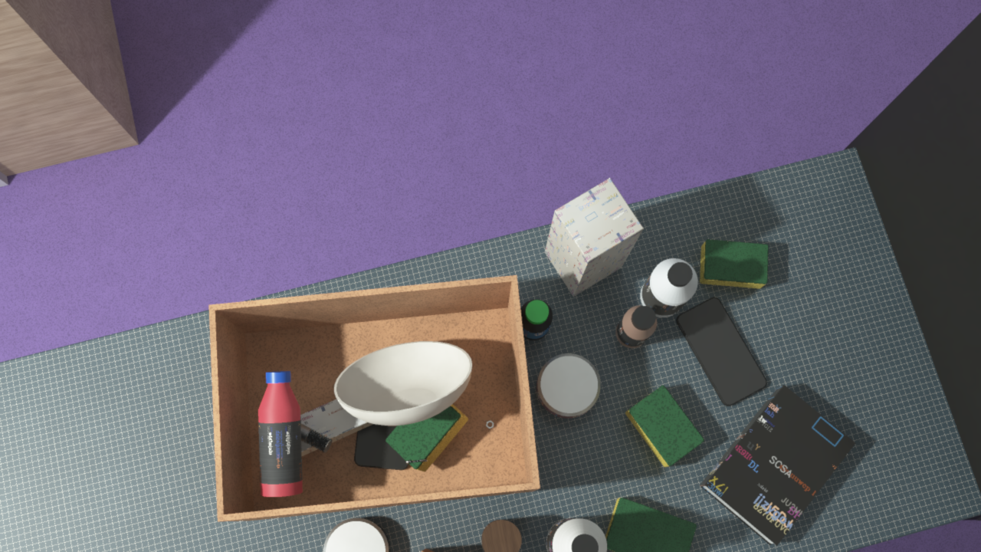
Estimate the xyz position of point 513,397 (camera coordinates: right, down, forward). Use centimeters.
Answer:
(3.2, 16.6, 140.9)

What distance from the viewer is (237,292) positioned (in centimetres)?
225.7

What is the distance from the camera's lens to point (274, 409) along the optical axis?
1255 millimetres

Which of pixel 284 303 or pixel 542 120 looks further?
pixel 542 120

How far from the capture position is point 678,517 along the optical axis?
53.20 inches

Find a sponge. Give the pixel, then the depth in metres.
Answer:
[664, 426], 1.366 metres

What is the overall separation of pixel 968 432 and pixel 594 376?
0.51 meters

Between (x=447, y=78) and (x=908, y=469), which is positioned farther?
(x=447, y=78)

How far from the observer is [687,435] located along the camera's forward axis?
4.475 feet

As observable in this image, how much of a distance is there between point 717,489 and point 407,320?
47.5 cm

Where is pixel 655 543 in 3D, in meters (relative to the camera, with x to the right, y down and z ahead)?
(0.215, 0.349, 1.343)

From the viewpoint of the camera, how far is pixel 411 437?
4.409ft

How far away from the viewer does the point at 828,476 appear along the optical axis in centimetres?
135.9

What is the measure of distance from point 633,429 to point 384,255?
1.01 meters

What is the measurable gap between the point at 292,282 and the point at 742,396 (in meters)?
1.17

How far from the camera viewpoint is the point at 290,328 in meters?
1.43

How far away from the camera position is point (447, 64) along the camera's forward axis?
2.38 m
